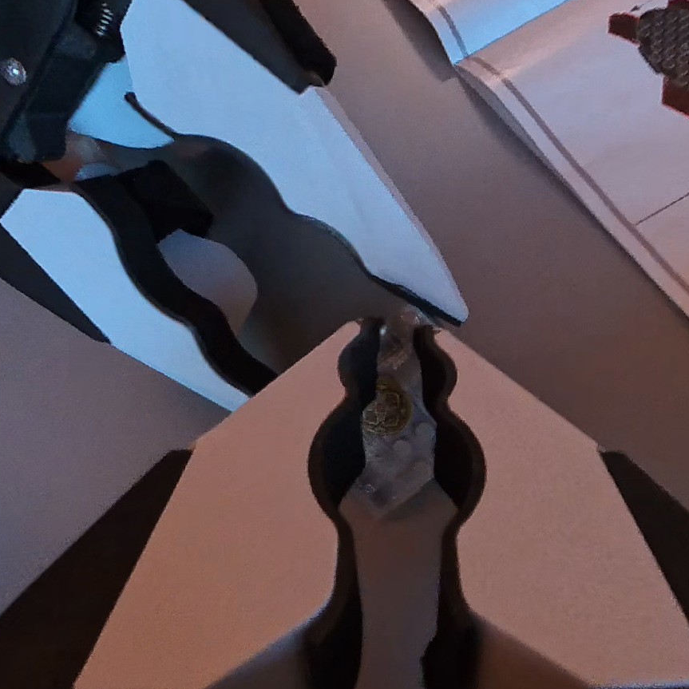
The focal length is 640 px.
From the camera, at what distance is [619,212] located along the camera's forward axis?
0.661ft

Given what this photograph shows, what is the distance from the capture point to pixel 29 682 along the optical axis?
0.067 meters

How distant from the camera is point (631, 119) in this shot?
0.704 feet

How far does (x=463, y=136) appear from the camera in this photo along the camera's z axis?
23.4 centimetres

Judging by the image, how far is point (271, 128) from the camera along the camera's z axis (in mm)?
150
